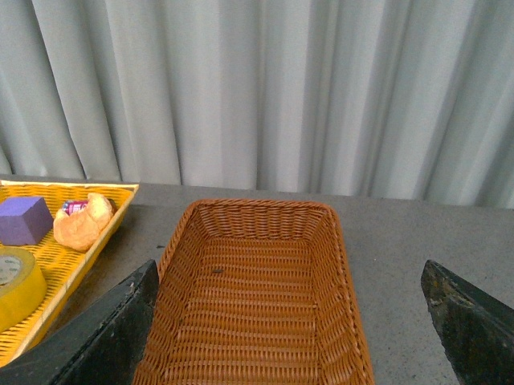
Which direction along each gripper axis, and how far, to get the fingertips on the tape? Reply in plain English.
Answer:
Your fingertips get to the tape if you move the hand 30.4 cm left, 22.0 cm down and 21.4 cm forward.
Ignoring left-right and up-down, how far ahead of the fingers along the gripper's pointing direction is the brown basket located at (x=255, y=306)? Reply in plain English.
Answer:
Moving straight along its axis, the tool tip reaches the level of the brown basket after 21.2 cm.
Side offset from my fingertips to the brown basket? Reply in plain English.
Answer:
The left-right offset of the brown basket with respect to the end effector is 1.1 cm left.
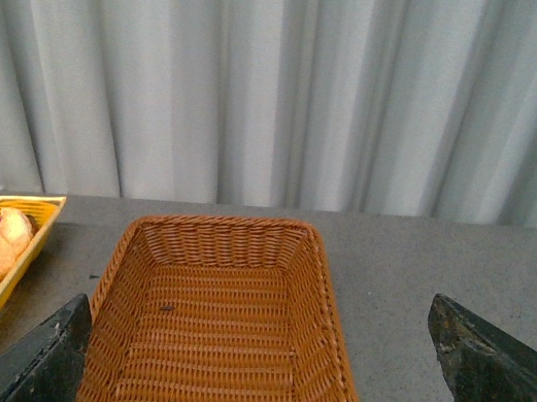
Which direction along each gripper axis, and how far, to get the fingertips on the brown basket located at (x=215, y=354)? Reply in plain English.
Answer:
Your fingertips get to the brown basket if you move the hand 1.1 cm left, 26.3 cm down and 21.2 cm forward.
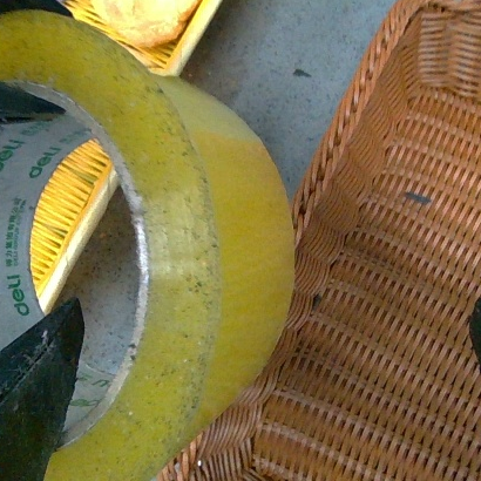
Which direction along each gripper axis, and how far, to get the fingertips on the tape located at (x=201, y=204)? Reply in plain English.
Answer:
Your fingertips get to the tape located at (x=201, y=204) if you move the hand 1.3 cm left, 2.8 cm up and 0.4 cm back.
